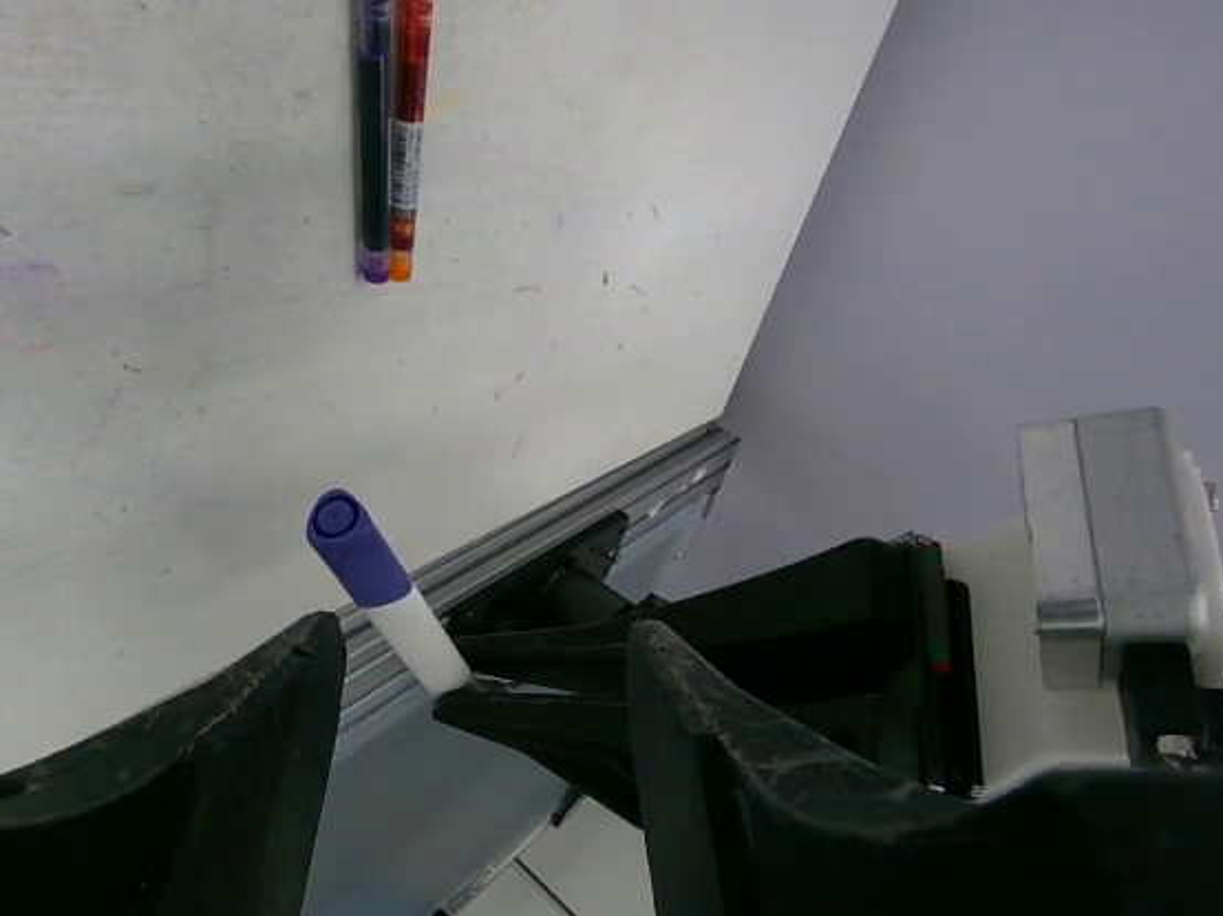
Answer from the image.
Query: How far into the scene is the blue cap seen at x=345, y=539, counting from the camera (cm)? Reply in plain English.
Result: Measured from the camera, the blue cap seen at x=345, y=539 is 16.3 centimetres away.
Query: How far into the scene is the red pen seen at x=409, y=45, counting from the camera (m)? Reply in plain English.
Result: Along the camera's viewing axis, the red pen seen at x=409, y=45 is 0.268 metres out.
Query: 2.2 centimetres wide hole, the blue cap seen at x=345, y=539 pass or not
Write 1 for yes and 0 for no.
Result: 1
